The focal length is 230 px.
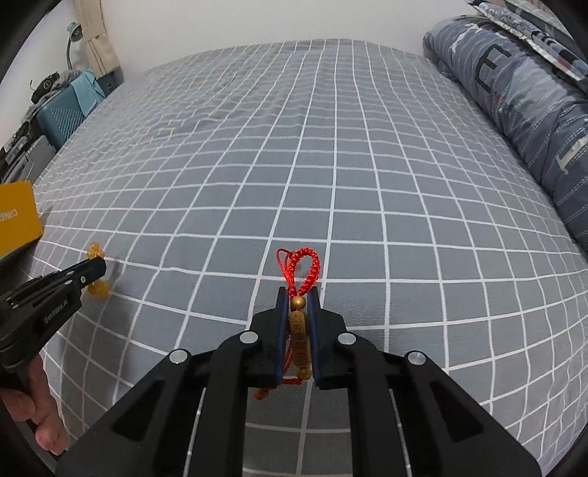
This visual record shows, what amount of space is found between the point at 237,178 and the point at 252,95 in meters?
0.297

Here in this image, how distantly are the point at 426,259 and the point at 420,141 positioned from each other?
0.228m

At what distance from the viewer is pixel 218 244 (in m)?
0.193

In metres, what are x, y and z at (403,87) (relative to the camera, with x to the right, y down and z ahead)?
(0.264, -0.387, 0.439)

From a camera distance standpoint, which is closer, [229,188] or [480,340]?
[480,340]

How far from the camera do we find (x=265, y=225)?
0.667 ft

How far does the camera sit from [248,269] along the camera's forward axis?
0.577ft

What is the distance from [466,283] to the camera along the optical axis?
157 millimetres

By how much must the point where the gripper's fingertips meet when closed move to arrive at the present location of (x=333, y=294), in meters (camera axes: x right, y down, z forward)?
(0.023, 0.004, 0.033)

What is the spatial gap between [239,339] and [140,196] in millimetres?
274

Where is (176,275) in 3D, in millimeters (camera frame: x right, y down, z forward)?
(-107, 32, 174)

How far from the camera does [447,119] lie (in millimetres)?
360

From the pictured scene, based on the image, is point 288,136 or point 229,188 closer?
point 229,188

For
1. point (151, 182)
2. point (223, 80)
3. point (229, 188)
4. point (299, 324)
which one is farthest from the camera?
point (223, 80)

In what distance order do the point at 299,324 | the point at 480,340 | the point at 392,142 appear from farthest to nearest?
the point at 392,142
the point at 480,340
the point at 299,324

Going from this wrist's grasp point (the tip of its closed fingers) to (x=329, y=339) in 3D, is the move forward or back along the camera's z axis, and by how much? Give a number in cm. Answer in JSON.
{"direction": "back", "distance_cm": 5.4}

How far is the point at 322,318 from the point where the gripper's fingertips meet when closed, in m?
0.043

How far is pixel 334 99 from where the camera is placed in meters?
0.391

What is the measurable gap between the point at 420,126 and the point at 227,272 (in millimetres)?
395

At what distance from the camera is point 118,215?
0.735ft

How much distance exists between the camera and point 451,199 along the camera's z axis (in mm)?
221

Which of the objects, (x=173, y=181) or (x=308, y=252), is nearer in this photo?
(x=308, y=252)

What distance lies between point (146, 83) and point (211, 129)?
2.185 feet

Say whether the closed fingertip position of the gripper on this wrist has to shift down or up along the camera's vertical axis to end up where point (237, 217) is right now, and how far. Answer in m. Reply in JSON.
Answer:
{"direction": "up", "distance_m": 0.058}

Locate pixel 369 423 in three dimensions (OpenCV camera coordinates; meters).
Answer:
(0.016, 0.043, 0.037)

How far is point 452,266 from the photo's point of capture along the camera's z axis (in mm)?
169

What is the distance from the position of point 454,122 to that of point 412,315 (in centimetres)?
45.0
